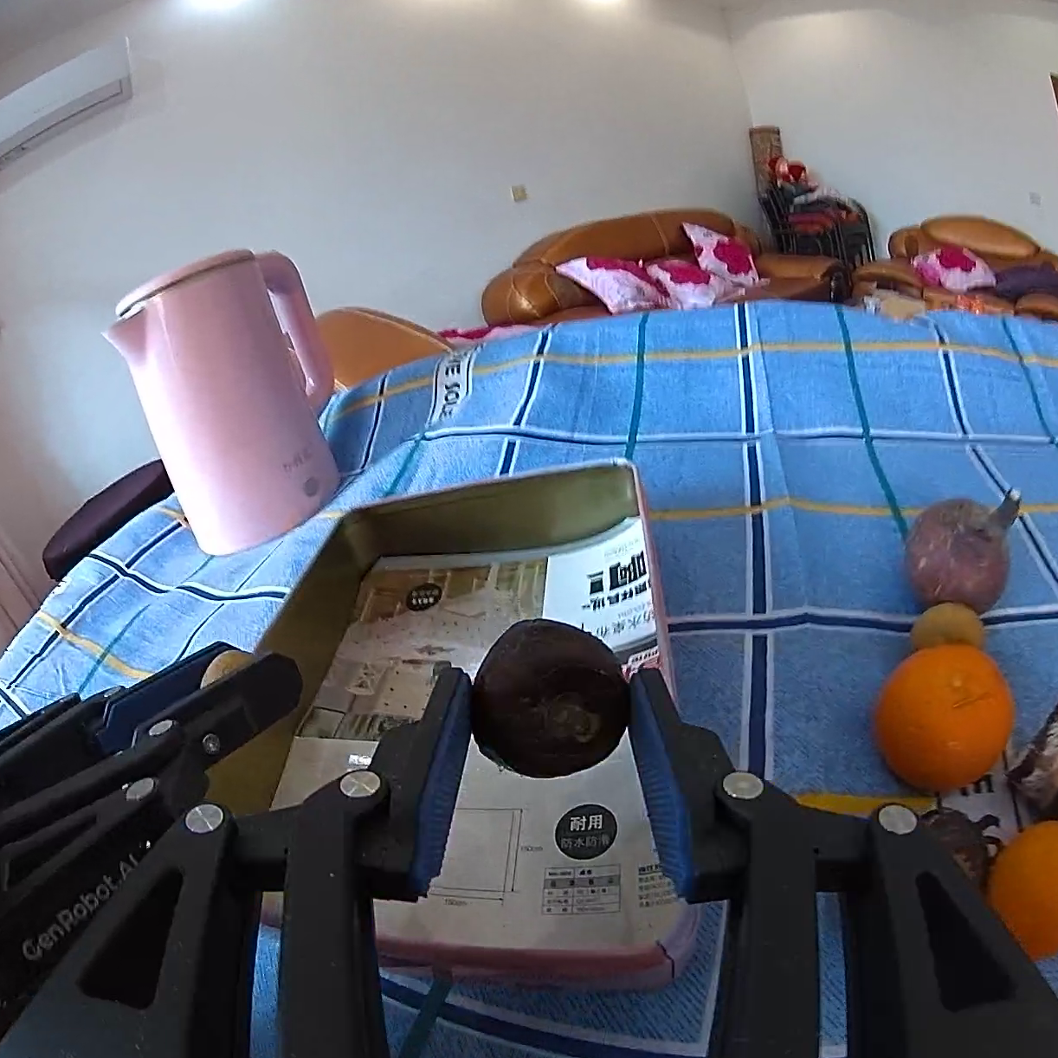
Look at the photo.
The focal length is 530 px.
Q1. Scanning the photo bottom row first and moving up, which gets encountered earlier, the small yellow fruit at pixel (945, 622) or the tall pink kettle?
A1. The small yellow fruit

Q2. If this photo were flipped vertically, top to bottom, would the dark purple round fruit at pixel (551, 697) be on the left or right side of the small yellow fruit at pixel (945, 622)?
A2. Left

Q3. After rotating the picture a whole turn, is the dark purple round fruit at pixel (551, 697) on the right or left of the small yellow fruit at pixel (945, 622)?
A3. Left

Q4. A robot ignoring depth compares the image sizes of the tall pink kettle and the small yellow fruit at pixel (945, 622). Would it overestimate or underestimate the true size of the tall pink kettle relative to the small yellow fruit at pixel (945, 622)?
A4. Underestimate

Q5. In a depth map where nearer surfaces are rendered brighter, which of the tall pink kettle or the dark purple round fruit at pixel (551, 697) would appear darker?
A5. The tall pink kettle

